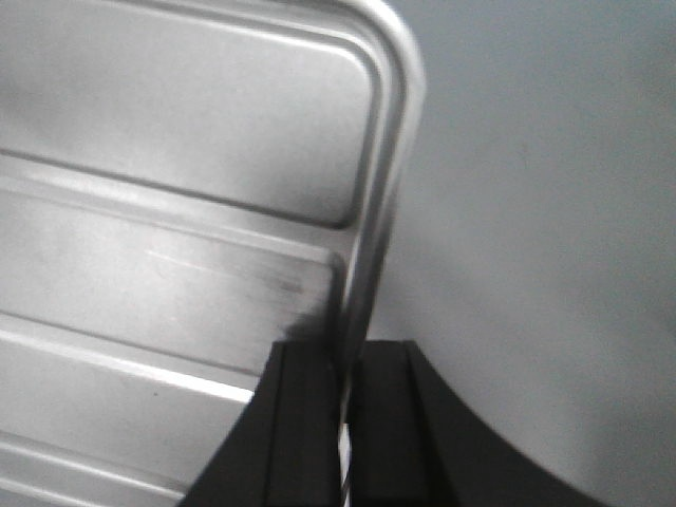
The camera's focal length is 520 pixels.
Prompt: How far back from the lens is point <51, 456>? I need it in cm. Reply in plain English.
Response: From the lens, point <51, 456> is about 14.4 cm away.

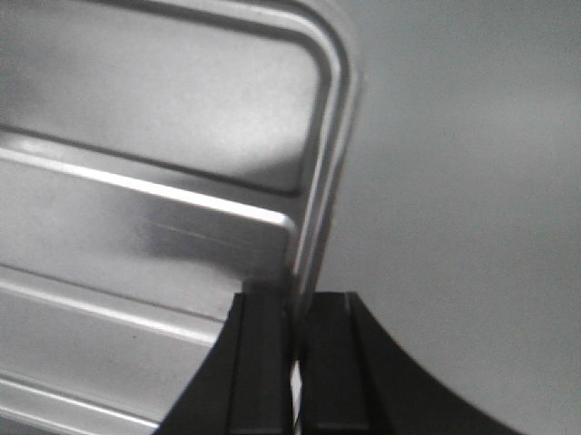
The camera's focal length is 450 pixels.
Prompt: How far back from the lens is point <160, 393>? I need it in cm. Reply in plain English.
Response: From the lens, point <160, 393> is about 15.2 cm away.

